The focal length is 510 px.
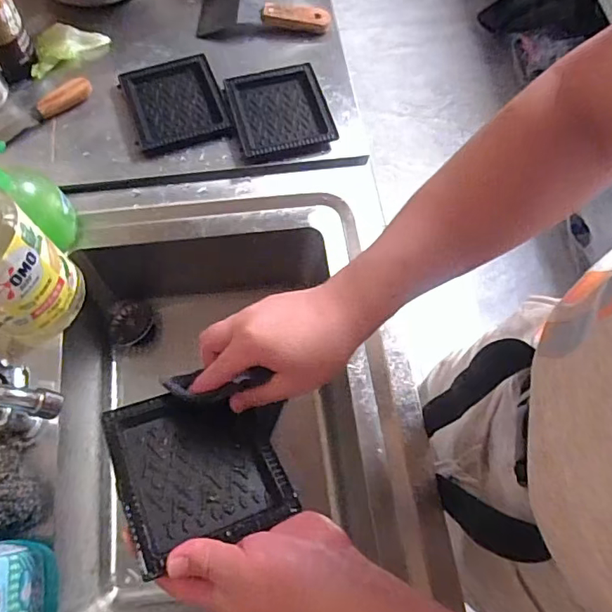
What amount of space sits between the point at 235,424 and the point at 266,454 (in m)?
0.037

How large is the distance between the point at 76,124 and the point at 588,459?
0.690 m

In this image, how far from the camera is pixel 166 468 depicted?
396mm

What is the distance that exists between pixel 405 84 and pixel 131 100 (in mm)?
1566

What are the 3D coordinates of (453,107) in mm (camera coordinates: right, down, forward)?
(570, -780, 2009)

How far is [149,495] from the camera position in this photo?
378mm

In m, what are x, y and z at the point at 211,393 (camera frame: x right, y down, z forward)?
(-0.078, 0.072, 0.412)

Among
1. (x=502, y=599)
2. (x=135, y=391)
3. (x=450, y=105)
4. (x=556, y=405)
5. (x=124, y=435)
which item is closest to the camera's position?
(x=556, y=405)

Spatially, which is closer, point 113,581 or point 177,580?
point 177,580

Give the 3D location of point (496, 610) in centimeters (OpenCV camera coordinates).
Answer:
(21.1, 34.1, 60.5)

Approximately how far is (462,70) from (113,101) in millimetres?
1762

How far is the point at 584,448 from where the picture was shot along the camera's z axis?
0.983 ft

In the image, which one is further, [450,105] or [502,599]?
[450,105]

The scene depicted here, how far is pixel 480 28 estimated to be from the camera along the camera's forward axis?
6.894 ft

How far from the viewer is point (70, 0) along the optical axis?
0.716 m

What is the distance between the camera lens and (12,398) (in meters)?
0.353

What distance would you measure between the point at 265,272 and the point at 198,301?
121 mm

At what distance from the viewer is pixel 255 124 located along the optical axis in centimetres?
68.2

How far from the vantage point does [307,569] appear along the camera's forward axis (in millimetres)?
325

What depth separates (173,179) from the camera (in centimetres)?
64.6

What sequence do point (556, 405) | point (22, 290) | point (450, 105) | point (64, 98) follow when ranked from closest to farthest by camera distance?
1. point (556, 405)
2. point (22, 290)
3. point (64, 98)
4. point (450, 105)

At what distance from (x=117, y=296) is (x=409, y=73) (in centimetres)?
168.1

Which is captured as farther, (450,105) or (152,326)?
(450,105)
